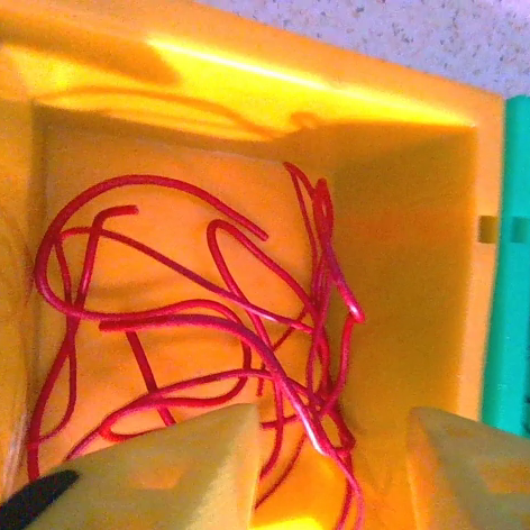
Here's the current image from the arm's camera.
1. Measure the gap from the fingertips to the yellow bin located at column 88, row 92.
9 centimeters
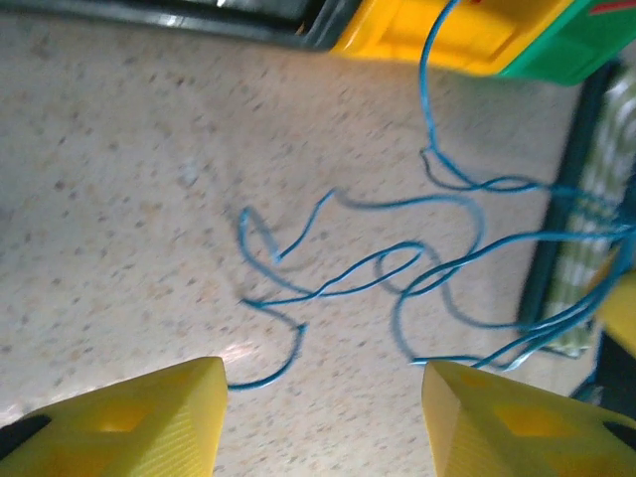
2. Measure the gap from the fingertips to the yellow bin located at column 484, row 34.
17 centimeters
